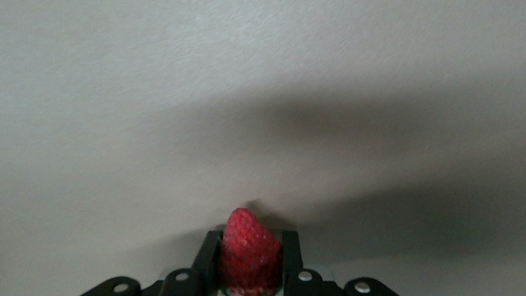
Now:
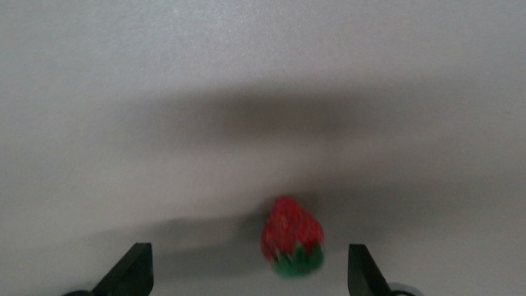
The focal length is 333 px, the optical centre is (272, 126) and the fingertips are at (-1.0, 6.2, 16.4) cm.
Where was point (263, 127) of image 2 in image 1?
[301, 135]
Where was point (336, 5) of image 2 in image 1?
out of view
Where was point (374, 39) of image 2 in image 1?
[421, 25]
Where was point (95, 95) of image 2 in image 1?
[125, 113]
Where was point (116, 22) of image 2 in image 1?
[140, 37]
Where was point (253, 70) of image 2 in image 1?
[285, 73]
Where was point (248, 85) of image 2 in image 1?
[281, 90]
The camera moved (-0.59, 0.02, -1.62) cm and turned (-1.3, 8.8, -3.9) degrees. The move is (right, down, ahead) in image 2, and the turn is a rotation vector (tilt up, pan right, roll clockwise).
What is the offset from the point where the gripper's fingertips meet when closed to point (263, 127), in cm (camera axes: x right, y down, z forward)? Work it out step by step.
In image 1: (301, 135)
Lens distortion: small
Without the rotation = (301, 135) rotated by (1.3, -8.8, 3.9) degrees = (249, 128)
Parallax in x = 249 - 263 = -14 px
Pixels from centre = 249 - 272 = -23 px
Depth = (focal length * move right - pixels from centre * move ahead) / parallax = (333 * (-0.59) - (-23) * (-1.62)) / (-14) = (-196.47 - 37.26) / (-14) = -233.73 / (-14) = 16.7 cm
Right of the camera = (x - centre x) * depth / focal length = (263 - 272) * 16.7 / 333 = -0.5 cm
Down from the camera = (y - centre y) * depth / focal length = (127 - 126) * 16.7 / 333 = 0.1 cm
From the fingertips = (right, down, depth) - fingertips = (-0.5, 0.1, 16.7) - (-1.0, 6.2, 16.4) = (0.5, -6.1, 0.3) cm
Is that point where the fingertips would close? no
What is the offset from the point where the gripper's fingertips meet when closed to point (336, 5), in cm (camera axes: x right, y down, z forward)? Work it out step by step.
In image 1: out of view, so can't triangulate
Depth by eye: about 16.1 cm
Right of the camera = (x - centre x) * depth / focal length = (336 - 272) * 16.1 / 333 = 3.1 cm
Down from the camera = (y - centre y) * depth / focal length = (5 - 126) * 16.1 / 333 = -5.9 cm
From the fingertips = (right, down, depth) - fingertips = (3.1, -5.9, 16.1) - (-1.0, 6.2, 16.4) = (4.1, -12.1, -0.3) cm
Is that point where the fingertips would close? no
